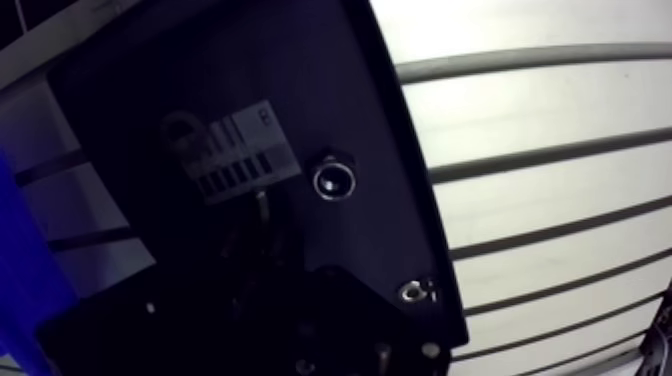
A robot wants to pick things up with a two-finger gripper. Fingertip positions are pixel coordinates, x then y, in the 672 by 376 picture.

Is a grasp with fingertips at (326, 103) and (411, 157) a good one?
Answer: No

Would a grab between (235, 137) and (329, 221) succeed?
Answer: No

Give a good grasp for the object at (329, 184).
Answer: [[287, 171], [383, 171]]

